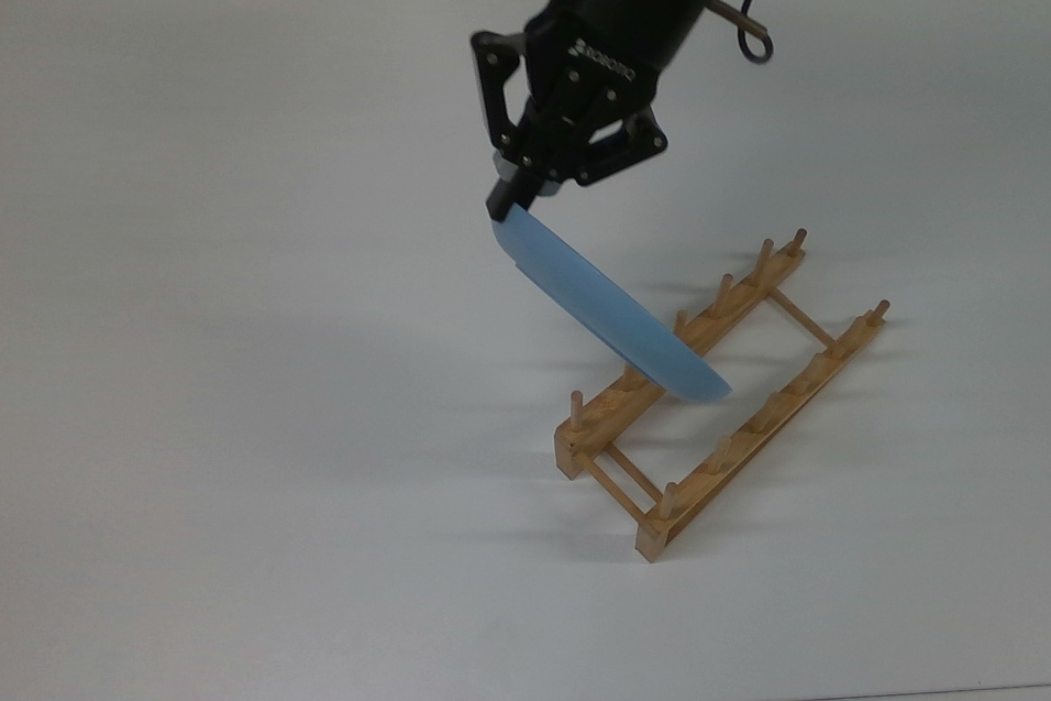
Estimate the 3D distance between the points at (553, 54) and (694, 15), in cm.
7.7
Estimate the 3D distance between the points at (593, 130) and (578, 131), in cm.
0.8
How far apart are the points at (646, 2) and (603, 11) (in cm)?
2.3
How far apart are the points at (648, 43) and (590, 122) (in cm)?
6.0
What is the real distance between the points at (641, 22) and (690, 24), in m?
0.033
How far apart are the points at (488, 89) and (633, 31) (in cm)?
8.4
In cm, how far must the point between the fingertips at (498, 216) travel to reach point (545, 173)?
4.3
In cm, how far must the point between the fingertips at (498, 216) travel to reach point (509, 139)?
5.7
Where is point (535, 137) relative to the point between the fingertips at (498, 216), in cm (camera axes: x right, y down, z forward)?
2.5, -4.1, -3.6
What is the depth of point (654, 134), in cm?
56.7
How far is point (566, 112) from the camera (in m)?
0.546
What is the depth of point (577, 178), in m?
0.569
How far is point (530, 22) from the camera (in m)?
0.529
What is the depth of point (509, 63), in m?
0.528
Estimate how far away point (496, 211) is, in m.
0.572
